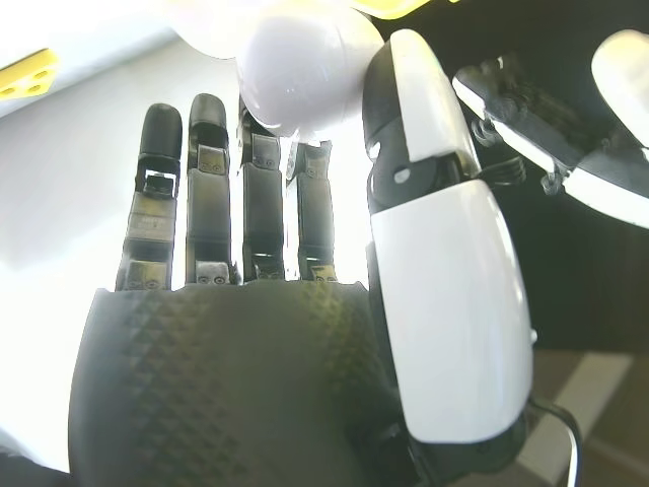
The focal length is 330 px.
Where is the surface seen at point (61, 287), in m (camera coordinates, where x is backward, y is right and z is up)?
(-0.286, -0.243, -0.024)

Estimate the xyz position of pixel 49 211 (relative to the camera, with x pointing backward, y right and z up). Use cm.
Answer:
(-27.3, -24.4, 4.4)

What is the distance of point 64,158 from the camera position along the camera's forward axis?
27.3 cm

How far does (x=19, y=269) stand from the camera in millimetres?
269

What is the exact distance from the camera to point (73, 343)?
0.979 feet

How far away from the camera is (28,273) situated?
0.273 meters

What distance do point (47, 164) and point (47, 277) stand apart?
3.93 inches

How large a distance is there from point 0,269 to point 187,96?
226mm

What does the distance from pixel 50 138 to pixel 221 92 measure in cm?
15.7

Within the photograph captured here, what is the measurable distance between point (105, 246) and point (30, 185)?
77mm

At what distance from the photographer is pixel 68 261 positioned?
28.5 cm

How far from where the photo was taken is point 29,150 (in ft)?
0.854

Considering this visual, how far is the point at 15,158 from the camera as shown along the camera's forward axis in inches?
10.09

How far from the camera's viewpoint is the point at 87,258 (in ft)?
0.956

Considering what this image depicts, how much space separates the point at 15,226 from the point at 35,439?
8.32 inches

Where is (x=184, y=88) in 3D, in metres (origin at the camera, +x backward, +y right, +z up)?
(-0.304, -0.137, 0.166)

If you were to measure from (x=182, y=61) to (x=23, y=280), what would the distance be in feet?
0.812

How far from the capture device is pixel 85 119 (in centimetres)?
27.6
